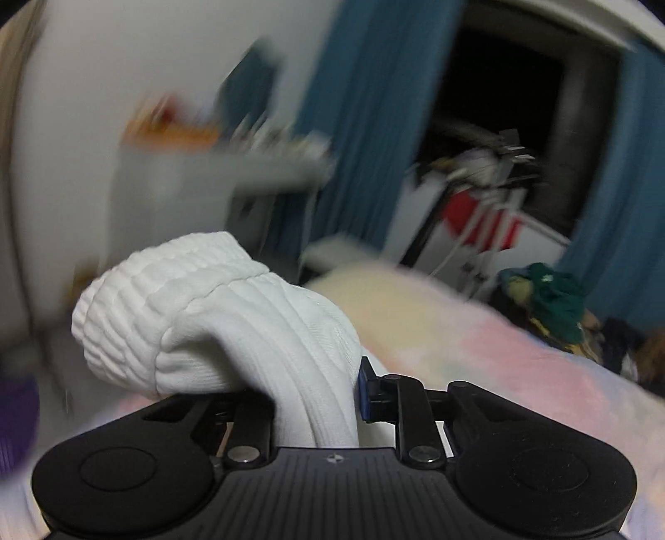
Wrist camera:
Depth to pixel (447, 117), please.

191.6 centimeters

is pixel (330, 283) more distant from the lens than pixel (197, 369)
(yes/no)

Yes

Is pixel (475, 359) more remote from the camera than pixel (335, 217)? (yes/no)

No

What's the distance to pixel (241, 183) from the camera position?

120.4 centimeters

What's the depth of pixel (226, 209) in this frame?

119.9 centimeters

